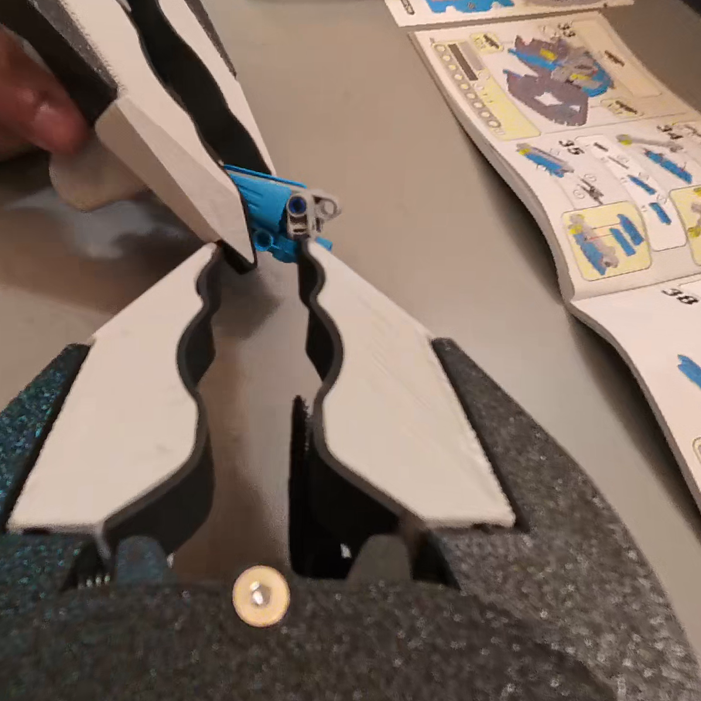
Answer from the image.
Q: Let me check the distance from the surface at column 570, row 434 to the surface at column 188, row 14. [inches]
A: 8.5 inches.
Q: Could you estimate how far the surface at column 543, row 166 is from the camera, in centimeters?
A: 23.5 centimeters.
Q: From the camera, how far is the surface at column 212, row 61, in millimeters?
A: 159 millimeters.
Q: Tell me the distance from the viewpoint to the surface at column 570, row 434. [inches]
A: 8.0 inches.
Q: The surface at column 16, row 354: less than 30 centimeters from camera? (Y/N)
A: Y.
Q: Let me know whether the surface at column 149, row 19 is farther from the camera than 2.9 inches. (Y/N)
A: Y.
